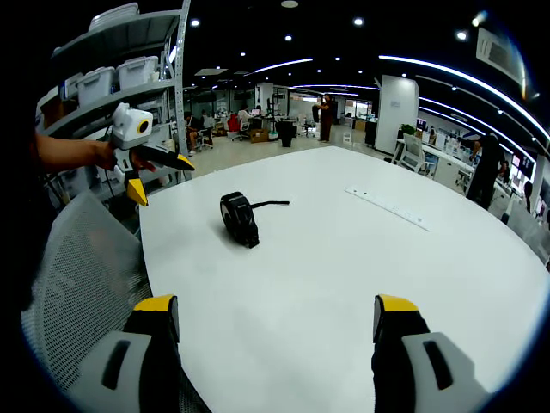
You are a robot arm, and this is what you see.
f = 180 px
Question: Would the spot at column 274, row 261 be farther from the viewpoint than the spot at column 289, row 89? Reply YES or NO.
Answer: NO

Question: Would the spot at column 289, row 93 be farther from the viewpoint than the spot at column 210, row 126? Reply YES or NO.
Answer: YES

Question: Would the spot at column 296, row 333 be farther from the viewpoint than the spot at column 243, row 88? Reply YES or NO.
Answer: NO

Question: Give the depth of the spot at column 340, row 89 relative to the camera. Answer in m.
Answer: 5.19 metres

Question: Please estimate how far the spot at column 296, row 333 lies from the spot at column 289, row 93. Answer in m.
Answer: 6.69 metres

